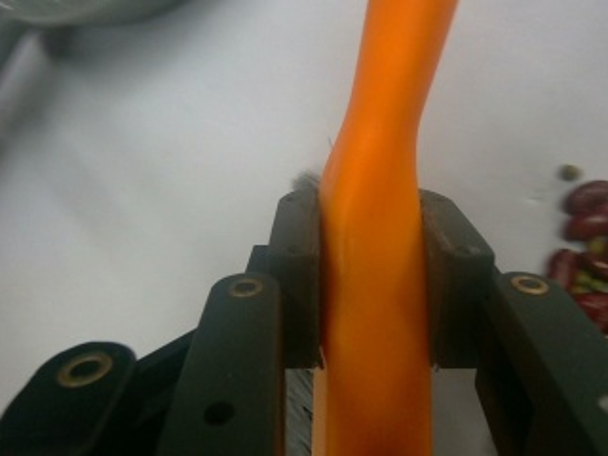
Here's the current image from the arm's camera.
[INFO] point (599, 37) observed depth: 12.2 cm
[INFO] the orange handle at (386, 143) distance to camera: 7.4 cm
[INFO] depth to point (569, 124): 12.2 cm
